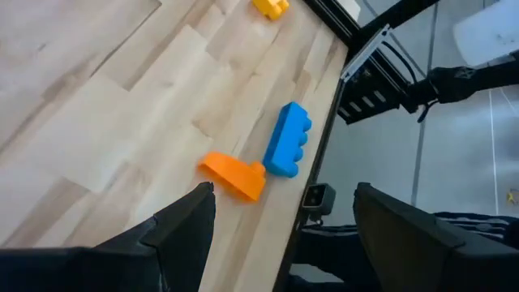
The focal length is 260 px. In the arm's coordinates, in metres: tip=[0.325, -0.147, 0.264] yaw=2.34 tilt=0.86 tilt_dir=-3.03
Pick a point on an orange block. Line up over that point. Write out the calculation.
Orange block: pixel (240, 177)
Spot straight below the gripper: (143, 217)
Error right in the picture ≈ 0.115 m
Error up in the picture ≈ 0.056 m
Picture right, in the arm's axes = (cos(yaw), sin(yaw)) = (cos(2.34), sin(2.34)) = (-0.696, 0.718)
Picture up, in the arm's axes = (-sin(yaw), cos(yaw)) = (-0.718, -0.696)
Move = error right × picture right + error up × picture up = 0.115 × (-0.696, 0.718) + 0.056 × (-0.718, -0.696) = (-0.120, 0.044) m
Goal = tip + move = (0.325, -0.147) + (-0.120, 0.044) = (0.205, -0.103) m
Distance to move = √((-0.120)² + 0.044²) = 0.128 m
Lined up before moving (within 0.02 m)? 0.128 ≥ 0.02, so no
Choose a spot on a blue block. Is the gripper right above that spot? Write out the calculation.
Blue block: pixel (289, 138)
Spot straight below the gripper: (143, 217)
Error right in the picture ≈ 0.206 m
Error up in the picture ≈ 0.131 m
Picture right, in the arm's axes = (cos(yaw), sin(yaw)) = (cos(2.34), sin(2.34)) = (-0.696, 0.718)
Picture up, in the arm's axes = (-sin(yaw), cos(yaw)) = (-0.718, -0.696)
Move = error right × picture right + error up × picture up = 0.206 × (-0.696, 0.718) + 0.131 × (-0.718, -0.696) = (-0.237, 0.057) m
Goal = tip + move = (0.325, -0.147) + (-0.237, 0.057) = (0.088, -0.090) m
Distance to move = √((-0.237)² + 0.057²) = 0.244 m
Lined up (within 0.02 m)? 0.244 ≥ 0.02, so no
